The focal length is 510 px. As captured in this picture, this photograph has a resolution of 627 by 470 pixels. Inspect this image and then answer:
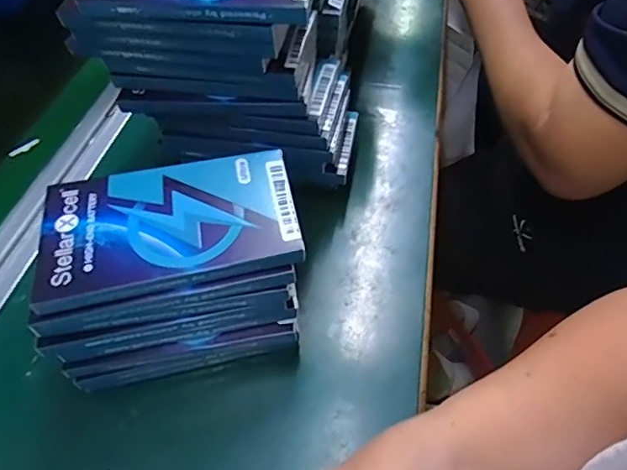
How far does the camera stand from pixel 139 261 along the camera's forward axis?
0.907 feet

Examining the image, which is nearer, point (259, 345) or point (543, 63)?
point (259, 345)

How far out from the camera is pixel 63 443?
1.087ft

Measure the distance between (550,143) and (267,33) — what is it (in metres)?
0.256

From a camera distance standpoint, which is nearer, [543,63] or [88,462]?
[88,462]

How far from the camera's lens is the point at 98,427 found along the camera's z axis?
33.5cm

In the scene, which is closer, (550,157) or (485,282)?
(550,157)

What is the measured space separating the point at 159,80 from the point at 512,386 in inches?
11.83

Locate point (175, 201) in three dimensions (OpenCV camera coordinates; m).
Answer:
(-0.076, -0.020, 0.297)

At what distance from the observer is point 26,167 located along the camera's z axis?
0.490 meters

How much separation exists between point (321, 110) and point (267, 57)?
0.065m

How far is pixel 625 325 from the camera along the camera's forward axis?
0.287 meters

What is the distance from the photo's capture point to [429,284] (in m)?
0.377

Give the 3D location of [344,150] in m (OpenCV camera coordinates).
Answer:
(0.026, -0.070, 0.414)

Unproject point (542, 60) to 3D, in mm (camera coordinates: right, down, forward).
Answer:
(208, -158, 426)

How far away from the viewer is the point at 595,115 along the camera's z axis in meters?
0.366

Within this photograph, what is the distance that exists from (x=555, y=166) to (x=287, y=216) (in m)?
0.263

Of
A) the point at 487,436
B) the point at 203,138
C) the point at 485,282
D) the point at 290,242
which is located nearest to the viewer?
the point at 487,436

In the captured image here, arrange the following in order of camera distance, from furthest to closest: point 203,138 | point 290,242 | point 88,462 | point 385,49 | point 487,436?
point 385,49, point 203,138, point 88,462, point 290,242, point 487,436

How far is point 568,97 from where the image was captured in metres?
0.381

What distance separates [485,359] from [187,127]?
0.773 m

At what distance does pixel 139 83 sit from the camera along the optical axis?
368mm

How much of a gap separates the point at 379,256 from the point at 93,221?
20.0 centimetres
